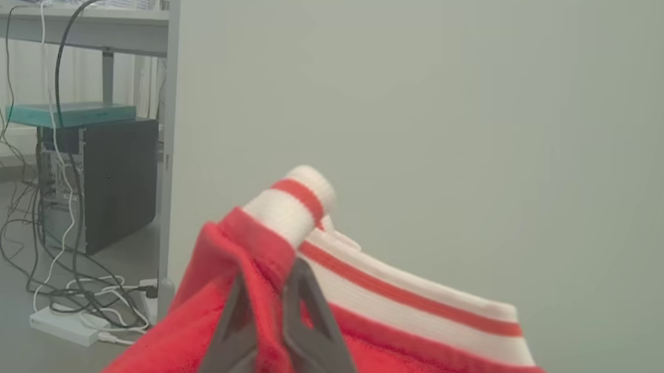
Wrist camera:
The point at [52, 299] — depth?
About 110.2 centimetres.
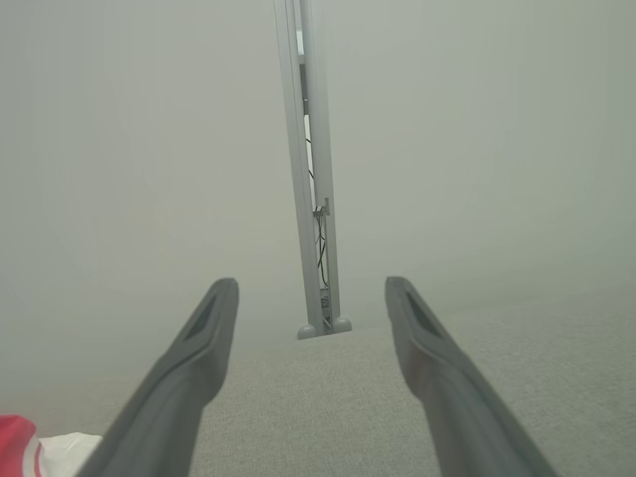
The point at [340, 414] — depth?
About 32.3 centimetres.
